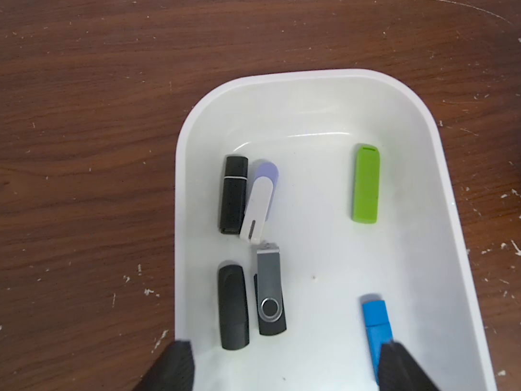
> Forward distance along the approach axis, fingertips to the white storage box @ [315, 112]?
7.1 in ahead.
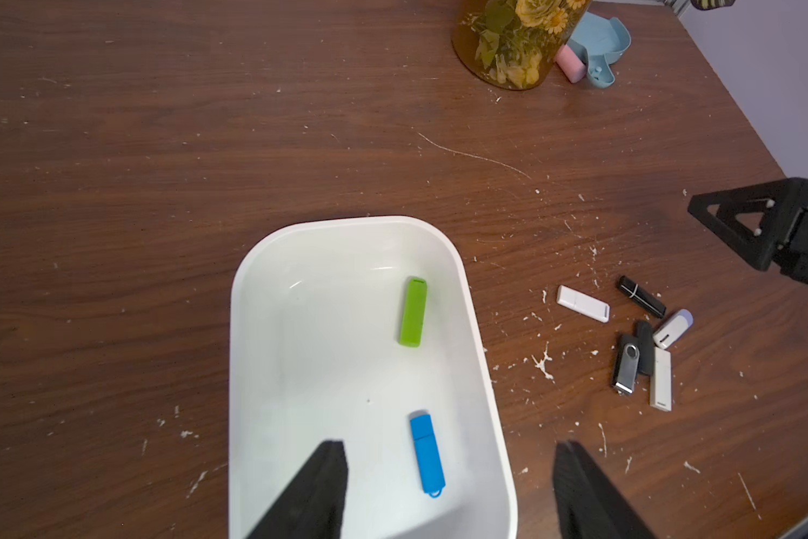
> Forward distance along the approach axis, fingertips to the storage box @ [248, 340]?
5.5 in ahead.
